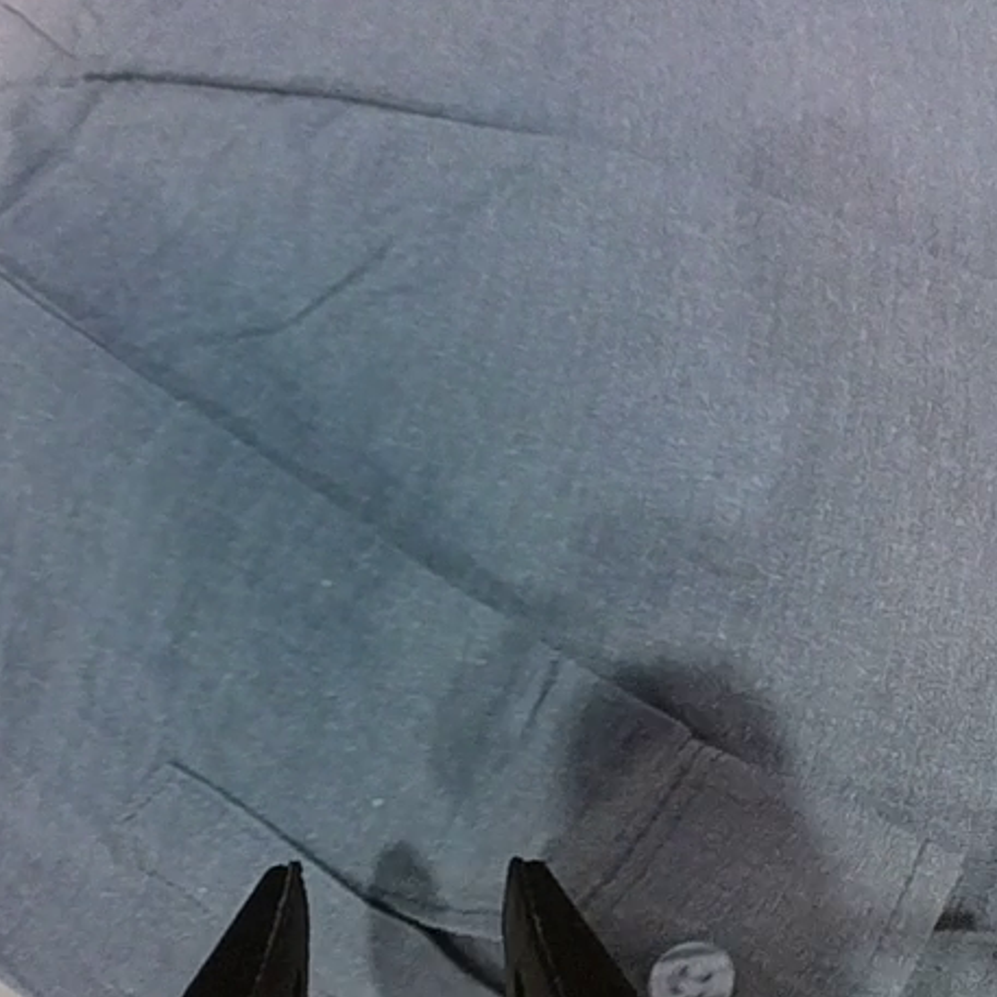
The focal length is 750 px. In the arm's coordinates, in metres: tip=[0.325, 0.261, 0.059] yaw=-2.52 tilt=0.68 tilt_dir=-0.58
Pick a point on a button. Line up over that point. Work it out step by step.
Button: at (694, 976)
Where the gripper would land: (466, 831)
Offset right in the picture ≈ 0.044 m
Offset up in the picture ≈ -0.031 m
Picture right, in the arm's axes = (cos(yaw), sin(yaw)) = (cos(-2.52), sin(-2.52)) = (-0.813, -0.582)
Picture up, in the arm's axes = (-sin(yaw), cos(yaw)) = (0.582, -0.813)
Move = offset right * picture right + offset up * picture up = 0.044 * (-0.813, -0.582) + (-0.031) * (0.582, -0.813) = (-0.054, 0.000) m
Target = tip + move = (0.325, 0.261) + (-0.054, 0.000) = (0.271, 0.261) m
Distance to move = sqrt((-0.054)^2 + 0.000^2) = 0.054 m
Lined up before moving (within 0.02 m)? 0.054 >= 0.02, so no
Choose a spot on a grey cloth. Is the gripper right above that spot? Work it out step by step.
Grey cloth: at (389, 441)
Where the gripper would land: (466, 831)
Offset right in the picture ≈ -0.014 m
Offset up in the picture ≈ 0.078 m
Picture right, in the arm's axes = (cos(yaw), sin(yaw)) = (cos(-2.52), sin(-2.52)) = (-0.813, -0.582)
Picture up, in the arm's axes = (-sin(yaw), cos(yaw)) = (0.582, -0.813)
Move = offset right * picture right + offset up * picture up = -0.014 * (-0.813, -0.582) + 0.078 * (0.582, -0.813) = (0.057, -0.055) m
Target = tip + move = (0.325, 0.261) + (0.057, -0.055) = (0.382, 0.206) m
Distance to move = sqrt(0.057^2 + (-0.055)^2) = 0.079 m
Lined up (within 0.02 m)? 0.079 >= 0.02, so no
